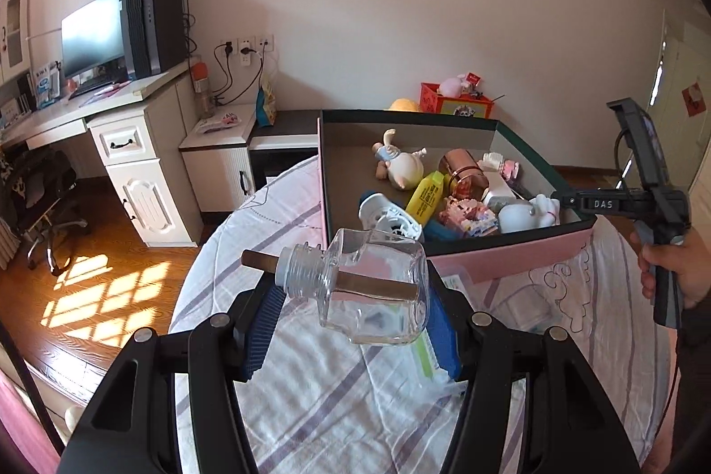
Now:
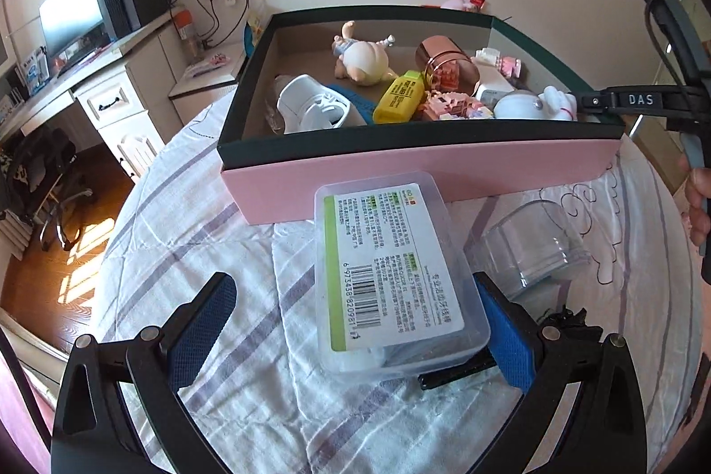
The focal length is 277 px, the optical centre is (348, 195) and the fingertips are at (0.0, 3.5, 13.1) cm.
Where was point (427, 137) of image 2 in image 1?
[461, 247]
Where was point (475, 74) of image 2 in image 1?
[484, 183]
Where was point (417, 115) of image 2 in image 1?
[441, 219]
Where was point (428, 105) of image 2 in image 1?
[450, 212]
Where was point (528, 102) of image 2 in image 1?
[525, 210]
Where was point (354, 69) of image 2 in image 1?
[400, 177]
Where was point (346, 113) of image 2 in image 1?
[407, 225]
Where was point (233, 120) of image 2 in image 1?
[327, 224]
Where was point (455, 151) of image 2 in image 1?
[477, 254]
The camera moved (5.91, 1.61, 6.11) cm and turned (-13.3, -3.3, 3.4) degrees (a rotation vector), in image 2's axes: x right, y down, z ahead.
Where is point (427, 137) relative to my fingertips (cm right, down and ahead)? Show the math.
Match in image 1: (461, 247)
Lens distortion: too large to triangulate
Depth ~ 12.0 cm
Right of the camera ~ 3.6 cm
Down from the camera ~ -2.6 cm
Offset = (right, down, depth) - fingertips = (3.6, -2.6, 12.0) - (0.0, 3.5, 13.1) = (3.6, -6.1, -1.1) cm
Would closing now pinch that exact spot? no
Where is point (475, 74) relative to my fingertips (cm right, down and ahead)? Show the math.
Match in image 1: (484, 183)
Lens distortion: large, but it mostly cancels out here
Corrected for the turn = (484, 183) rotated by (13.3, 3.3, -3.4) degrees = (508, 106)
Parallax in x = 508 - 475 = 33 px
Pixels from centre = 508 - 348 = 160 px
Depth = (focal length * move right - pixels from centre * move ahead) / parallax = (277 * 5.91 - 160 * 6.11) / 33 = (1637.07 - 977.6) / 33 = 659.47 / 33 = 20.0 cm
Right of the camera ~ 10.7 cm
Down from the camera ~ -10.1 cm
Offset = (right, down, depth) - fingertips = (10.7, -10.1, 20.0) - (0.0, 3.5, 13.1) = (10.7, -13.6, 6.9) cm
Would closing now pinch that exact spot? no
